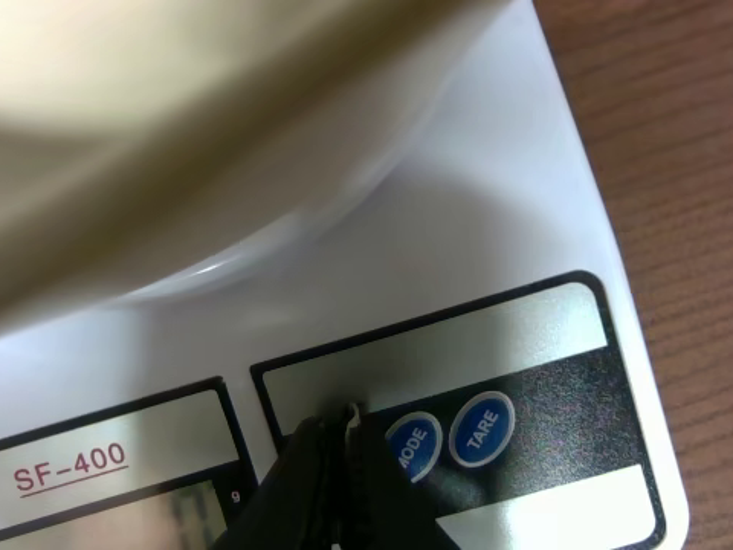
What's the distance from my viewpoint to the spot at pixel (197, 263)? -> 10.2 cm
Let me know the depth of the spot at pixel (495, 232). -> 10.1 cm
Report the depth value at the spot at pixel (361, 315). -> 10.1 cm
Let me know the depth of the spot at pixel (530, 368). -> 10.0 cm
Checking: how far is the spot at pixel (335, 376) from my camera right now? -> 10.1 cm
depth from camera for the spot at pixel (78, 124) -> 10.2 cm
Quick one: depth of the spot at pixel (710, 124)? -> 11.2 cm
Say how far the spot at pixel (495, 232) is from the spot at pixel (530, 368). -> 2.8 cm
